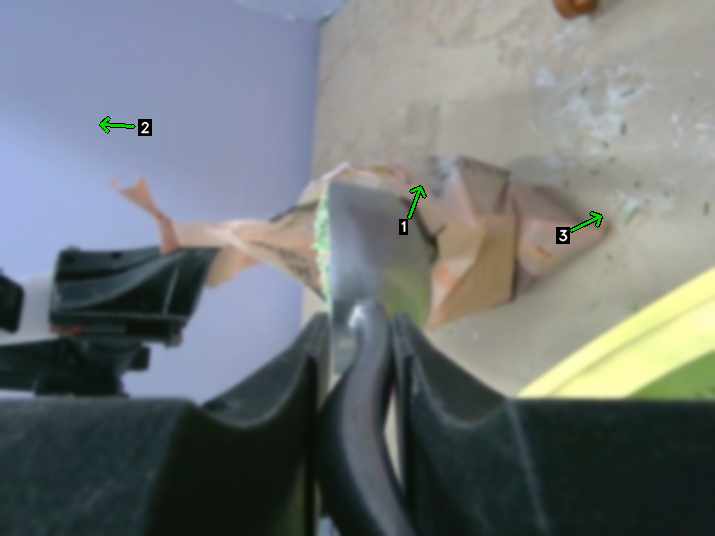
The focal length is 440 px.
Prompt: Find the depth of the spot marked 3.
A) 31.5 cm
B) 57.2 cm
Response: A)

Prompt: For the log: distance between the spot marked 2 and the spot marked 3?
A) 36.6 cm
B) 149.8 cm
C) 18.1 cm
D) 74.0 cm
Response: D)

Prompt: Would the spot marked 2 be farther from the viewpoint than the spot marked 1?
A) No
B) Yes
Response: B)

